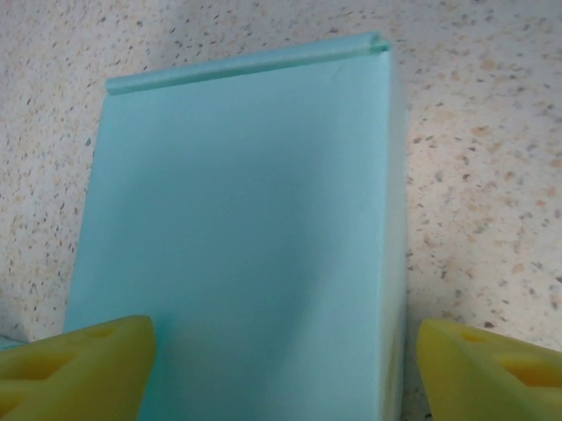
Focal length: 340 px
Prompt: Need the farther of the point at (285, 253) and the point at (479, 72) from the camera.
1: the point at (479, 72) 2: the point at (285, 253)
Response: 1

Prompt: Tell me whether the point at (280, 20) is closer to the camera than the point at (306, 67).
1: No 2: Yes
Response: 1

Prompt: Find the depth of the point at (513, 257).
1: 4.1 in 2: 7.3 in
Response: 1

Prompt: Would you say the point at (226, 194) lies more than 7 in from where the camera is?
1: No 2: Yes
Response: 1

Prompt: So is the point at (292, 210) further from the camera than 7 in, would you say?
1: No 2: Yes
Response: 1

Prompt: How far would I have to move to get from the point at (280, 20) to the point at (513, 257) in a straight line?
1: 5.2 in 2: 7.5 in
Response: 1

